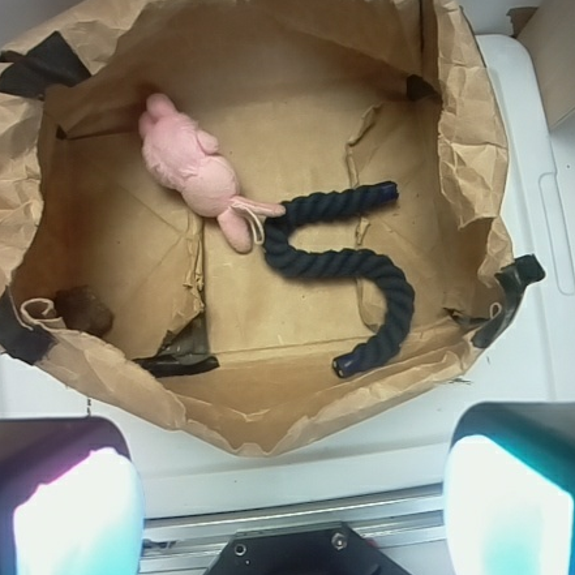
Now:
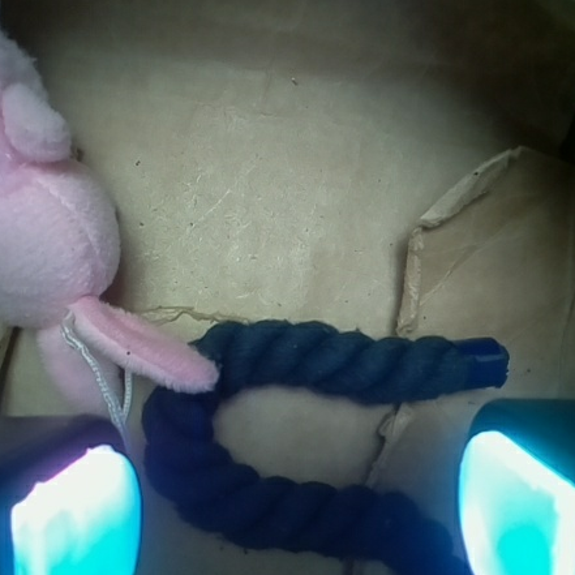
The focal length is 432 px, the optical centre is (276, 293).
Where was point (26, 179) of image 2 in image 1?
[210, 159]
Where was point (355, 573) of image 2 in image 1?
[359, 288]
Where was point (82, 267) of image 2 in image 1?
[233, 184]
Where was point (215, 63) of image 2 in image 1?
[251, 103]
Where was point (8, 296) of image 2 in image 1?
[211, 199]
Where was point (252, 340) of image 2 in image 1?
[294, 204]
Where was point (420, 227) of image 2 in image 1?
[348, 145]
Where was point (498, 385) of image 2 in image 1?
[395, 198]
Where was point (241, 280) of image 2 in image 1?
[284, 187]
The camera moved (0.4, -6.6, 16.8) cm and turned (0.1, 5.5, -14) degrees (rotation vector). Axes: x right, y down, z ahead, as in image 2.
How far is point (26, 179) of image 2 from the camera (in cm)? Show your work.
In image 1: (210, 159)
Lens distortion: too large to triangulate
Estimated depth ≈ 7.8 cm
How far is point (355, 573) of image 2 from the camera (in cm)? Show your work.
In image 1: (359, 288)
Lens distortion: too large to triangulate
Estimated depth ≈ 11.1 cm
